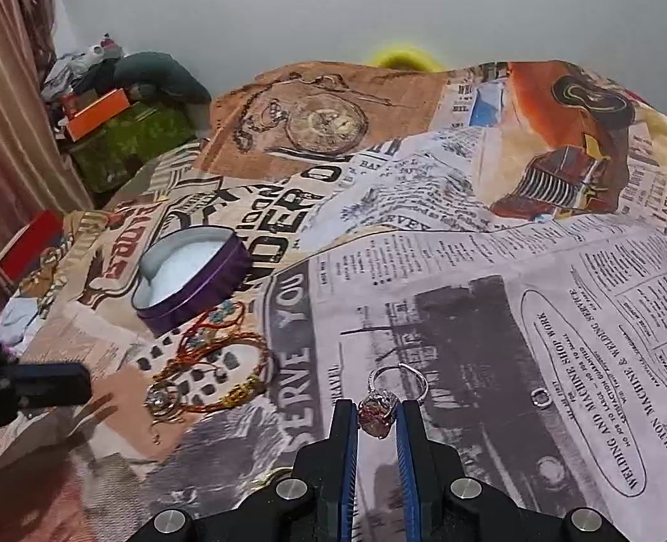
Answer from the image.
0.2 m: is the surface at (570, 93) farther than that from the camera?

Yep

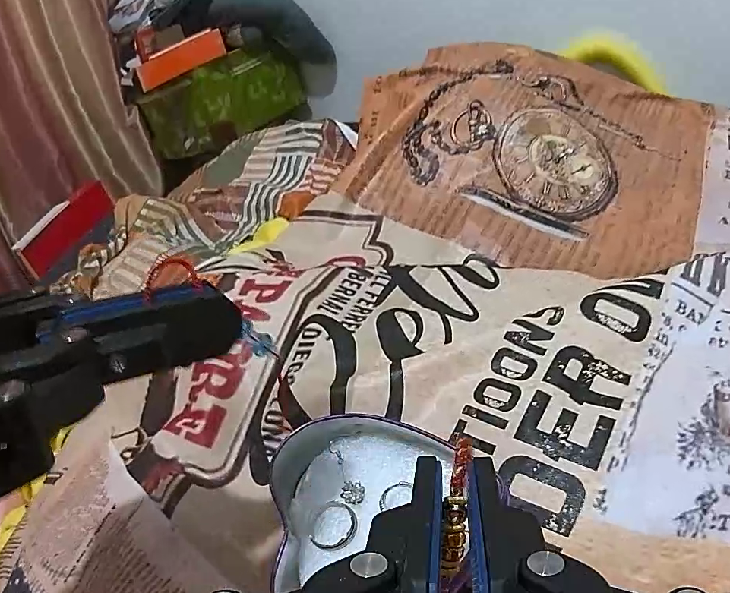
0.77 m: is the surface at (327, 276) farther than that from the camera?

Nope

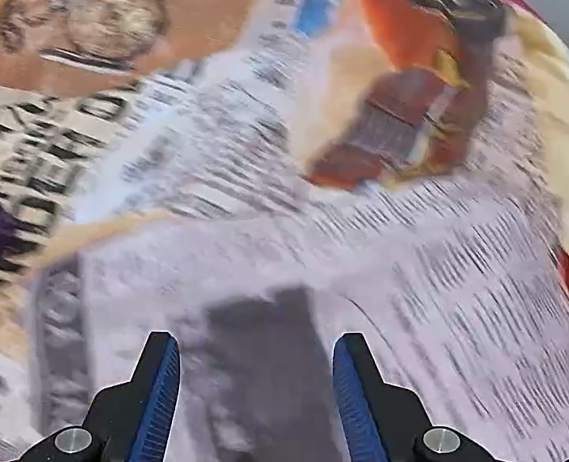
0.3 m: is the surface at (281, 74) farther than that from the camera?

Yep

